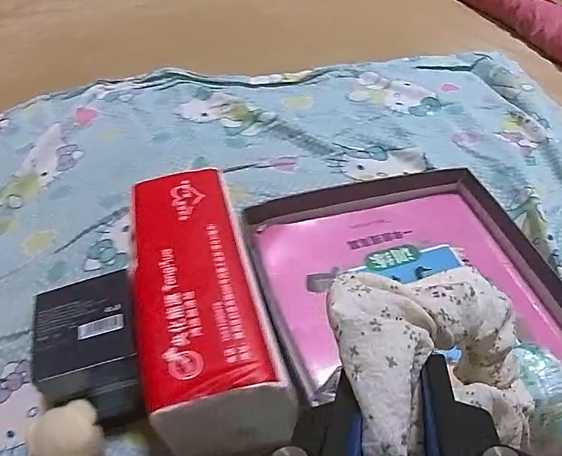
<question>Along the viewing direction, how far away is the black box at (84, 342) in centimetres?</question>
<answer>25.9 cm</answer>
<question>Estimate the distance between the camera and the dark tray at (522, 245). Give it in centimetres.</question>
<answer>36.0 cm</answer>
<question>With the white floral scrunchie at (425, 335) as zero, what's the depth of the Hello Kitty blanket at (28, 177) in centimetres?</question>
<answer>34.1 cm</answer>
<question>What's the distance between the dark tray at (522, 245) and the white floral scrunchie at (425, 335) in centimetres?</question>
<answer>30.5 cm</answer>
